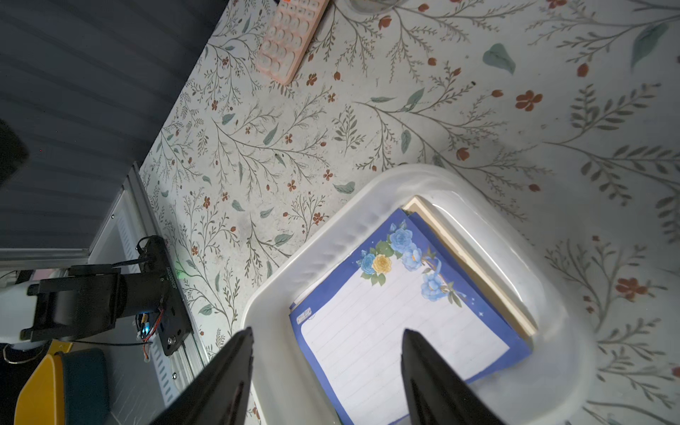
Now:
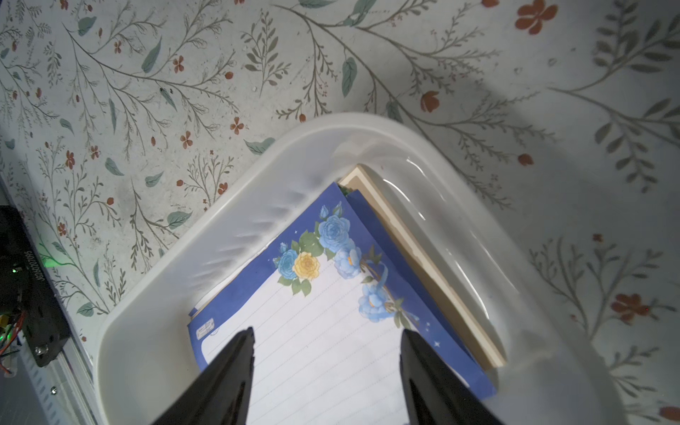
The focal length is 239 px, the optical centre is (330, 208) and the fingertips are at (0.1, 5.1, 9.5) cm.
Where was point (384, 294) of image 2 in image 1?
[439, 280]
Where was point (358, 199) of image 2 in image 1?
[417, 218]
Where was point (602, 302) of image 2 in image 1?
[609, 286]
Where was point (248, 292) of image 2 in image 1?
[337, 285]
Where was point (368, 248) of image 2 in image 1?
[426, 248]
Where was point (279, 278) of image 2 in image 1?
[362, 273]
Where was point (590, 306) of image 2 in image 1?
[600, 289]
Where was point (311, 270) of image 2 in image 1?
[385, 267]
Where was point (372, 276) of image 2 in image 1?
[430, 267]
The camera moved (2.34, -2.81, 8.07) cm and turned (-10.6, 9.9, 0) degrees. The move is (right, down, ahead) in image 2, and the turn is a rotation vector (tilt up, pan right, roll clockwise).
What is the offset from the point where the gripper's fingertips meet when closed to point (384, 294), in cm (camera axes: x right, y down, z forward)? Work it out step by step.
In image 1: (439, 280)
Lens distortion: small
With the camera's turn undone = (439, 280) rotated by (10.6, -9.9, 0) degrees = (389, 231)
Shift in y = 231 - 294 = -63 px
Pixels from centre = 231 - 208 = 23 px
Depth = (focal length · move down - pixels from centre · move ahead) / shift = (239 · (-2.81) - 23 · 8.07) / (-63) = (-671.59 - 185.61) / (-63) = -857.2 / (-63) = 13.6 cm
Right of the camera ≈ 3.1 cm
Down from the camera ≈ 4.6 cm
From the fingertips = (right, down, depth) - fingertips = (3.1, 4.6, 13.6) - (0.1, 5.1, 9.5) = (3.0, -0.5, 4.1) cm
Between the fingers? no
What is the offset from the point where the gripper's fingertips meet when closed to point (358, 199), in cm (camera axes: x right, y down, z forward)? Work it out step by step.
In image 1: (417, 218)
Lens distortion: small, but non-square pixels can throw off triangulation
Depth by eye ≈ 14.5 cm
Right of the camera = (x - centre x) · depth / focal length = (358 - 330) · 14.5 / 239 = 1.7 cm
Down from the camera = (y - centre y) · depth / focal length = (199 - 208) · 14.5 / 239 = -0.5 cm
From the fingertips = (right, down, depth) - fingertips = (1.7, -0.5, 14.5) - (0.1, 5.1, 9.5) = (1.6, -5.6, 5.0) cm
Between the fingers? no
